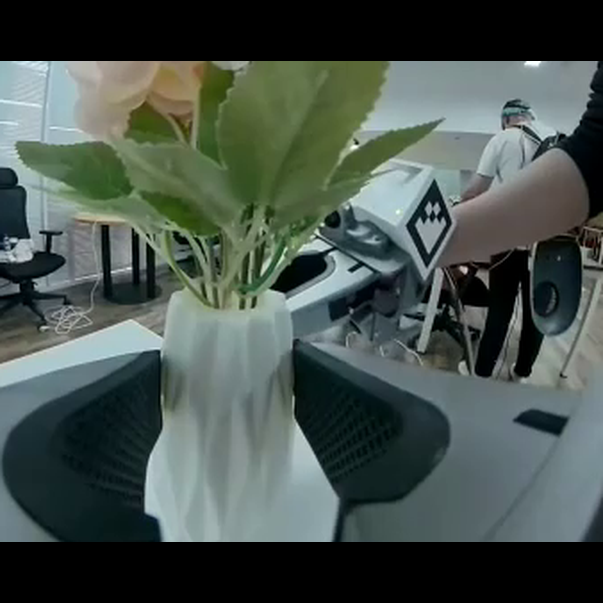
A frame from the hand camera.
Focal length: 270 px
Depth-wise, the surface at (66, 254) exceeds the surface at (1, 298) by 0.58 meters.
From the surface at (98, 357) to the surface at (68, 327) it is 1.73 meters.
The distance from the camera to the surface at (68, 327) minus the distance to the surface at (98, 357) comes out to 1.15 meters.
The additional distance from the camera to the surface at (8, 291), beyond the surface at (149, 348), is 0.99 meters.
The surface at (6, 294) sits 1.36 meters from the camera.
